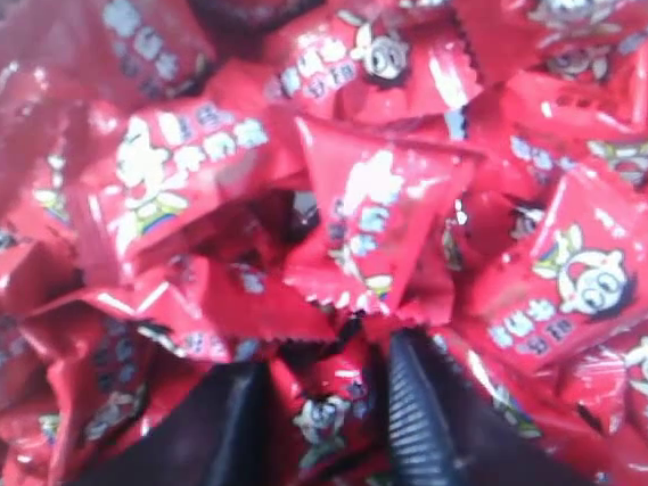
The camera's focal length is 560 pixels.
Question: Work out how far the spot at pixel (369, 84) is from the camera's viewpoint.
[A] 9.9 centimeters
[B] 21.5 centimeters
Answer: A

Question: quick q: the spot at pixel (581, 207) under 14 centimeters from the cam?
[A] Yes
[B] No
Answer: A

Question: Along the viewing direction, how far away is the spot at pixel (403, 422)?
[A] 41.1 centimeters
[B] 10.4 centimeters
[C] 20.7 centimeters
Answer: B

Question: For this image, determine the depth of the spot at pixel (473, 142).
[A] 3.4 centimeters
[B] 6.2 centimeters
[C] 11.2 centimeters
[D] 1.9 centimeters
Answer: C

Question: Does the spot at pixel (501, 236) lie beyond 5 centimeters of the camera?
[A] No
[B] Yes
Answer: B

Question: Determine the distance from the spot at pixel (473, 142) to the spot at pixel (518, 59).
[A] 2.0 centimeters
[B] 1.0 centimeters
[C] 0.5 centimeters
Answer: A

